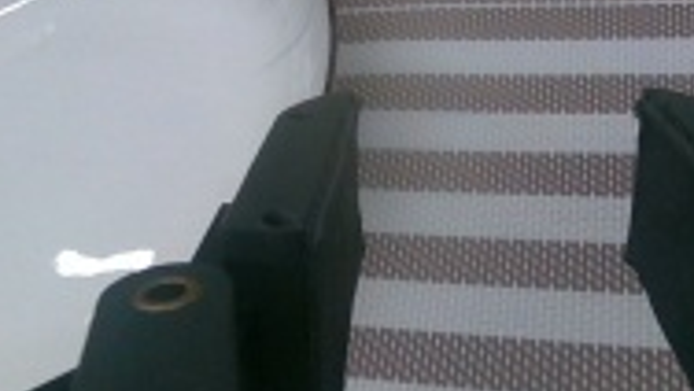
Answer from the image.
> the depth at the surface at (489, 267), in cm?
about 18 cm
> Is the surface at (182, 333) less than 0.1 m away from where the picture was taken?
yes
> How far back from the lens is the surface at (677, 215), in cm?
about 9 cm
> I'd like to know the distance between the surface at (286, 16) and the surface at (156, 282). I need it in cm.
about 15 cm
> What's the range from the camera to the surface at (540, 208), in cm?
about 19 cm
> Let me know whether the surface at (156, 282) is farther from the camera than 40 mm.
yes
